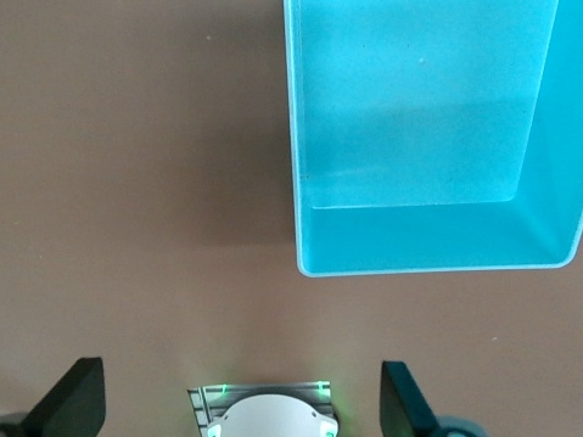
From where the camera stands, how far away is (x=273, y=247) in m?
0.530

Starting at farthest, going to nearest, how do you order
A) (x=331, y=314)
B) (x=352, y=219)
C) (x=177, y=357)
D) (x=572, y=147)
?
(x=177, y=357), (x=331, y=314), (x=352, y=219), (x=572, y=147)

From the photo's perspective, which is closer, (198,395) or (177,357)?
(177,357)

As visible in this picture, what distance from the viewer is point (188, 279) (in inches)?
21.78

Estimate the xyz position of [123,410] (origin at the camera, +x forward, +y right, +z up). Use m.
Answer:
(0.686, -0.245, -0.280)

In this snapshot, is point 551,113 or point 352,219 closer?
point 551,113

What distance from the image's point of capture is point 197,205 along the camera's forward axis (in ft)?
1.639

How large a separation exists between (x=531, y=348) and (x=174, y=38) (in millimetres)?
565

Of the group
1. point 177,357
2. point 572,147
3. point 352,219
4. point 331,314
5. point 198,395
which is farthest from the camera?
point 198,395

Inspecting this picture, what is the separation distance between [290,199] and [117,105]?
19.5cm

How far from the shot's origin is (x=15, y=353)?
2.039 feet

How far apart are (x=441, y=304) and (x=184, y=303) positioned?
12.25 inches

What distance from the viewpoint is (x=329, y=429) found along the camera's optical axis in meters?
0.681

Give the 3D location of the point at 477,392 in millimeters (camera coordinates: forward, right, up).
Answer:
(663, 257, -240)

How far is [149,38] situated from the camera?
40.8 centimetres

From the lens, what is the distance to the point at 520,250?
1.426 feet

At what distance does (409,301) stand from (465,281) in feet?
0.224

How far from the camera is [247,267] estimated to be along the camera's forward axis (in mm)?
545

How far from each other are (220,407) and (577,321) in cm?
48.6

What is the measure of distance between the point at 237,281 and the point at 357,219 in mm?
165

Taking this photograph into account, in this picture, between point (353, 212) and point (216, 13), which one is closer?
point (216, 13)

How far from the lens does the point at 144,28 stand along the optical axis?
40.4 centimetres

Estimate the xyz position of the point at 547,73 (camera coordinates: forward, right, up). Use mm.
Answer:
(420, 228, 130)
